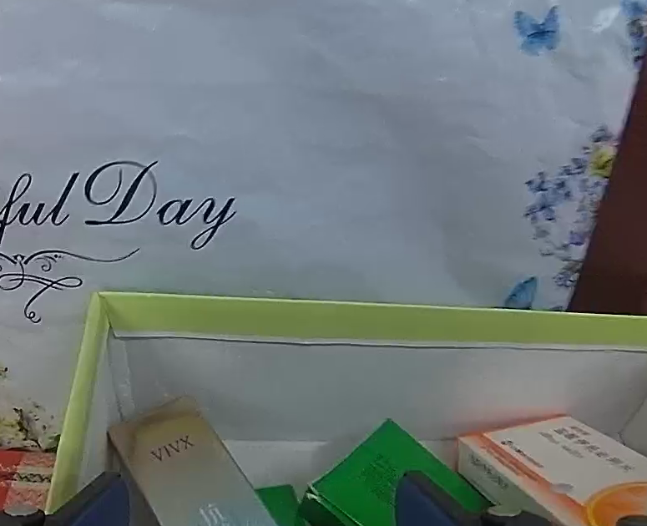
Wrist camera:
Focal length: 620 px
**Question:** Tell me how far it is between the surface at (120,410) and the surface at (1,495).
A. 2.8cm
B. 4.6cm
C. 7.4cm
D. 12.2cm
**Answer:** C

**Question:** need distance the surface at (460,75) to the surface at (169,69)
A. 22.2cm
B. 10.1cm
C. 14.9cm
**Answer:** B

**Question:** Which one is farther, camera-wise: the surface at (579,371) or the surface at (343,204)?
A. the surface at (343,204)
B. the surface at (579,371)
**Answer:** B

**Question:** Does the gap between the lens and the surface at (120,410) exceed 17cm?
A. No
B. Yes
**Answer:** B

